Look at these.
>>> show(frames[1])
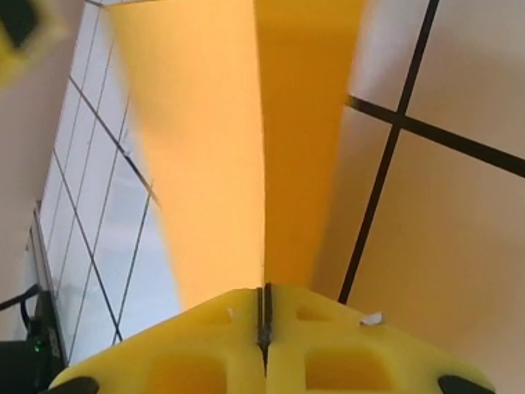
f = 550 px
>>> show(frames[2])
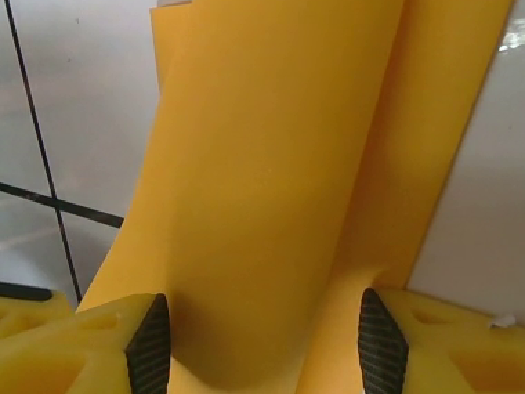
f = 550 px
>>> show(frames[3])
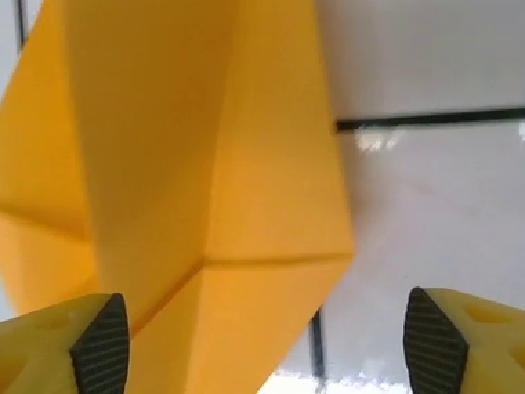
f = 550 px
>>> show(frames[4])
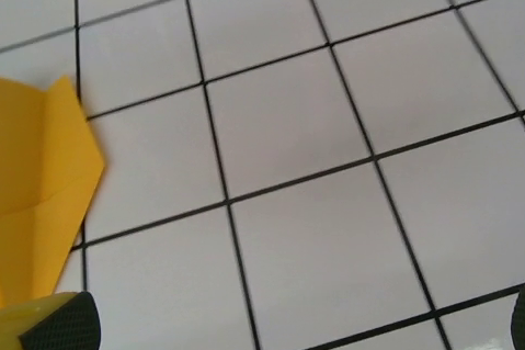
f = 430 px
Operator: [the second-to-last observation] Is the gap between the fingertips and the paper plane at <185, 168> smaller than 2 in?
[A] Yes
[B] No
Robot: [B] No
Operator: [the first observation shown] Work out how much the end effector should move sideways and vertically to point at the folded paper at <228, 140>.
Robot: 0.3 in left; 0.6 in up
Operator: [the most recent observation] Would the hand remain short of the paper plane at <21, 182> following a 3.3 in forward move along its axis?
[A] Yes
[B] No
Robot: [A] Yes
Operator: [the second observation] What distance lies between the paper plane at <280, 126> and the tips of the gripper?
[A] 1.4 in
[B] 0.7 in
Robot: [A] 1.4 in
